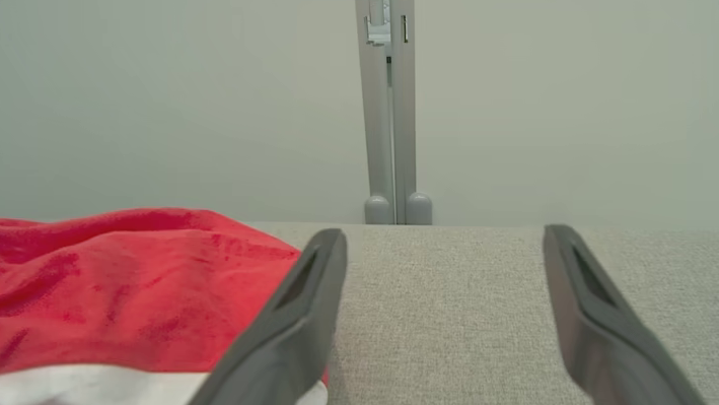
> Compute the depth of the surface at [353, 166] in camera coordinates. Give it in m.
Maybe 0.681m.
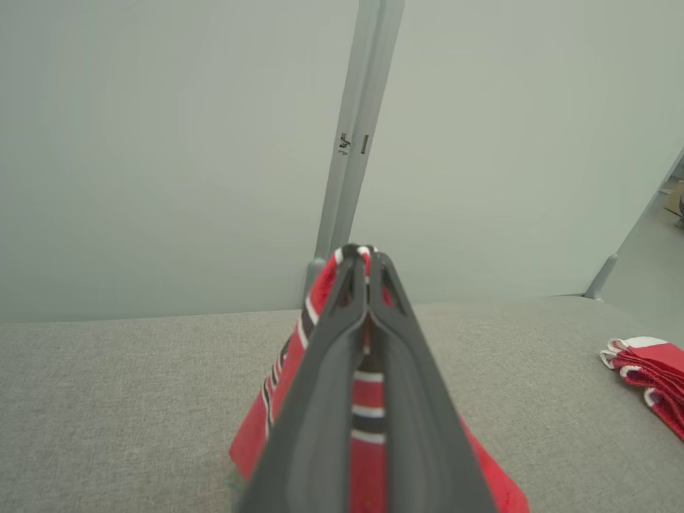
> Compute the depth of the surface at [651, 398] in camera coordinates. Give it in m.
Maybe 0.351m.
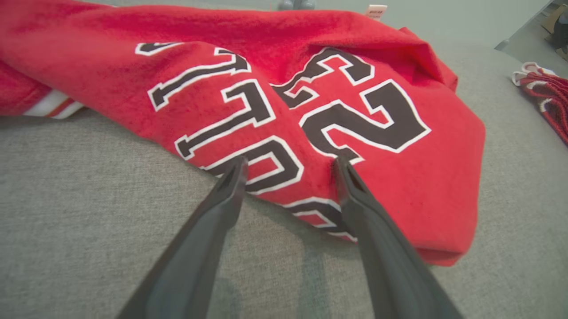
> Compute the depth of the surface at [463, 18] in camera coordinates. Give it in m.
Maybe 0.680m.
